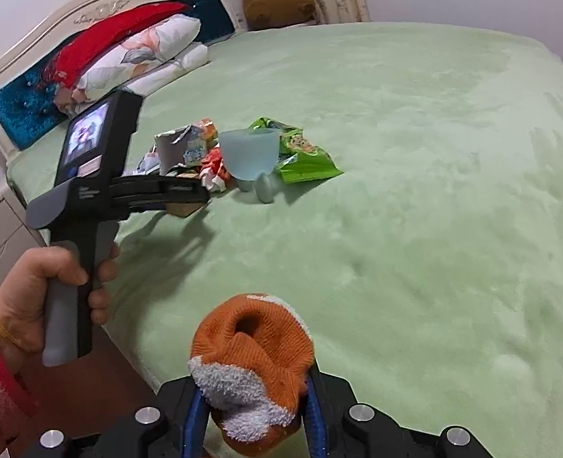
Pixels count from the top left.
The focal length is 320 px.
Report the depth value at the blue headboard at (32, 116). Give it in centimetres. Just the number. 121.9
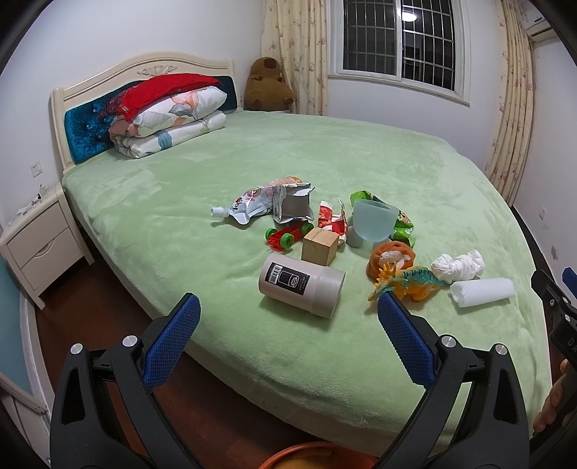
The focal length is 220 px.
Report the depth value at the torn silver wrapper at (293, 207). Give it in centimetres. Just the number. 31.6
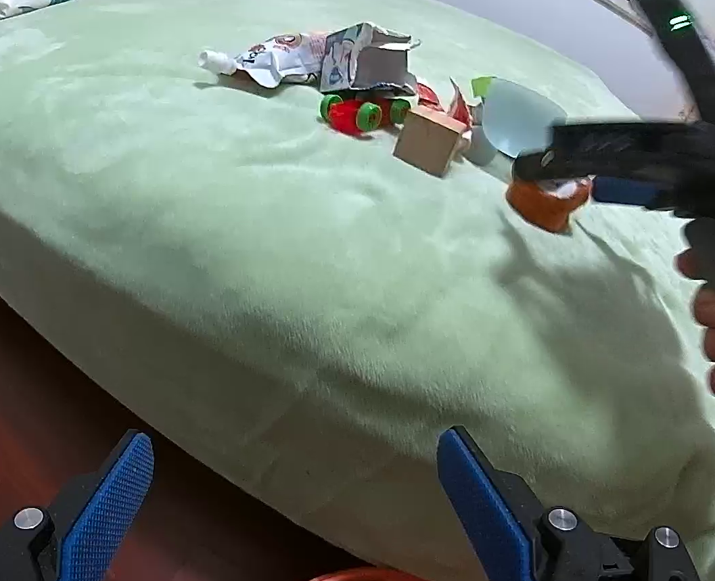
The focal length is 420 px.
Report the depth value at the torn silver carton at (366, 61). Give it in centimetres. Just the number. 26.8
